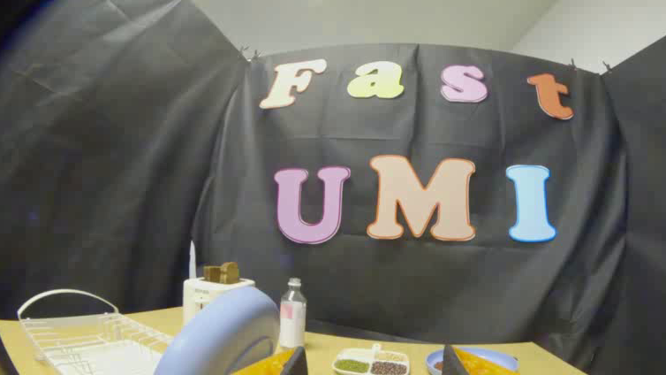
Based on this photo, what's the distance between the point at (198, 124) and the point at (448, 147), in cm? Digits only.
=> 106.6
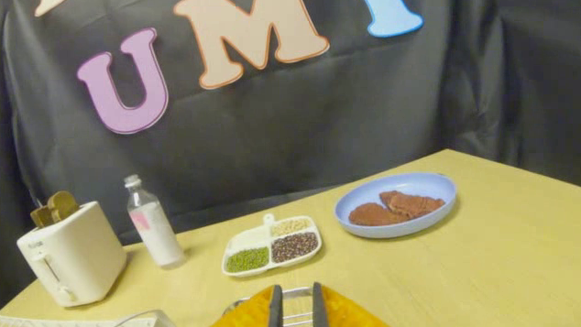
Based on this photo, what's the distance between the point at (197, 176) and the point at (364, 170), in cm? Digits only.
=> 48.8
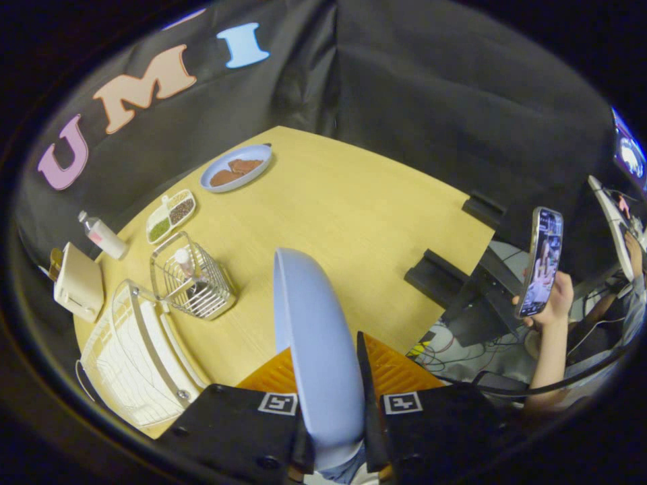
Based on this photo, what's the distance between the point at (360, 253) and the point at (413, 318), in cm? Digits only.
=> 14.4
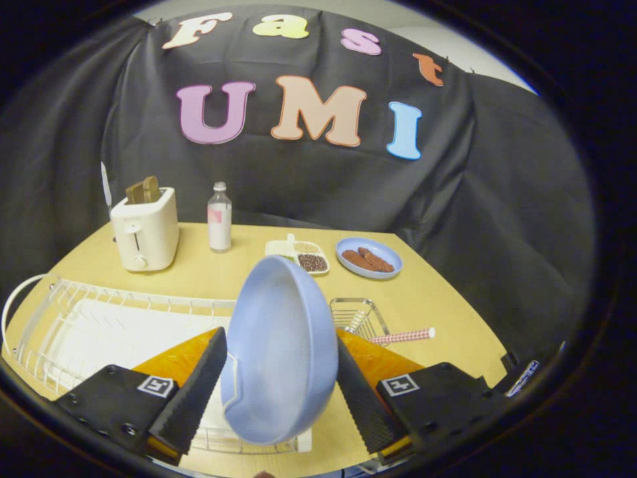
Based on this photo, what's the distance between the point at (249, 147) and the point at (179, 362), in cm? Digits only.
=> 85.5
